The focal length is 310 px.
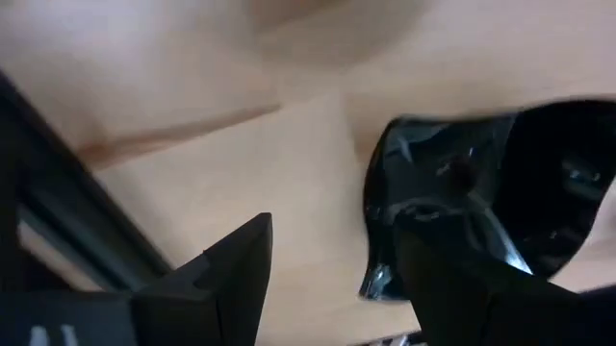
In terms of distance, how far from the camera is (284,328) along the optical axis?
0.675ft

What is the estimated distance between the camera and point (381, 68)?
112mm

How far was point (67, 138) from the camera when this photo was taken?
0.379ft

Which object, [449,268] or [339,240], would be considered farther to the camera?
[339,240]

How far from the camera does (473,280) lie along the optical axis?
0.212 feet

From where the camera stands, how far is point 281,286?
18.0 cm

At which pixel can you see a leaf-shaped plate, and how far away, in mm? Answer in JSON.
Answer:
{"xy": [481, 183], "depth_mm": 123}

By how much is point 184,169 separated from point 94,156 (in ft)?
0.110

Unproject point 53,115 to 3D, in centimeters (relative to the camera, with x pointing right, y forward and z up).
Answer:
(-9.2, 11.0, 2.1)

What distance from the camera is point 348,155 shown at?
132mm

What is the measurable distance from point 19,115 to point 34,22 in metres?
0.031

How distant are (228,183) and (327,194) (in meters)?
0.044

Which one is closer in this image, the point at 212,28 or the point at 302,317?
the point at 212,28

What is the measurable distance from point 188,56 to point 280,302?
0.479 ft

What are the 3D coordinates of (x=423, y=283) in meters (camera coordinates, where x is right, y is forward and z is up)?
(0.031, 0.085, -0.029)

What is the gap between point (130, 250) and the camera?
13.8 cm

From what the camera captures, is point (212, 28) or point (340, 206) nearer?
point (212, 28)

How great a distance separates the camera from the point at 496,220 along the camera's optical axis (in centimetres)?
12.4
